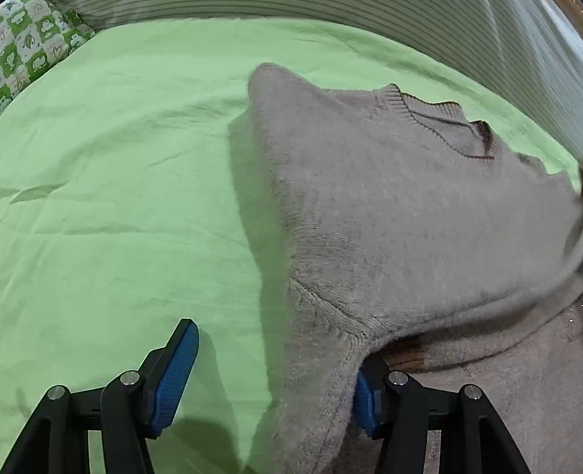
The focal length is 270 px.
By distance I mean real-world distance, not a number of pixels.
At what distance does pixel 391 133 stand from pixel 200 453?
235 millimetres

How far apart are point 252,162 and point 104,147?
110mm

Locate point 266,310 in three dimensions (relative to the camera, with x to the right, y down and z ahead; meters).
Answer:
(-0.012, 0.036, 0.129)

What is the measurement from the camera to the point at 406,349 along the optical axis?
0.388 ft

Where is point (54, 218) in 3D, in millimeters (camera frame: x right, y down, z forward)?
(-152, -14, 126)

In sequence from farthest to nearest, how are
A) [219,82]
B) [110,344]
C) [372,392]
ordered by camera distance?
[219,82] → [110,344] → [372,392]

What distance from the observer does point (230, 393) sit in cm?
10.8

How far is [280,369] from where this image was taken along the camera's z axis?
0.116 metres

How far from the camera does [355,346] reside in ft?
0.304

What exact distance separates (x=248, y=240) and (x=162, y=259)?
0.048m

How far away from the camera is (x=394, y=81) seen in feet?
0.865

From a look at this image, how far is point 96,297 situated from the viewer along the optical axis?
0.114 m

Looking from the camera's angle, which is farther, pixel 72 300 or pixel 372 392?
pixel 72 300

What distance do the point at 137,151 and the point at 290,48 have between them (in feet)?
0.686

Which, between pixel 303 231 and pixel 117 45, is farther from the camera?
pixel 117 45

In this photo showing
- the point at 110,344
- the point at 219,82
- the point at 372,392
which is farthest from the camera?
the point at 219,82

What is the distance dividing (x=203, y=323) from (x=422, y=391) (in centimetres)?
9.9

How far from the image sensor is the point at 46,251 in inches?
4.57

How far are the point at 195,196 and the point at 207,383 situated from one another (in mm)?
103

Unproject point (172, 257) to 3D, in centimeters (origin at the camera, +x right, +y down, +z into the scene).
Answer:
(-6.2, 1.0, 13.3)

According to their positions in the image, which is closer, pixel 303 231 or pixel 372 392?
pixel 372 392

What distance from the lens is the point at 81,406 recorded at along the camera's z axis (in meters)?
0.052

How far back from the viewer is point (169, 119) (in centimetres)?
17.0
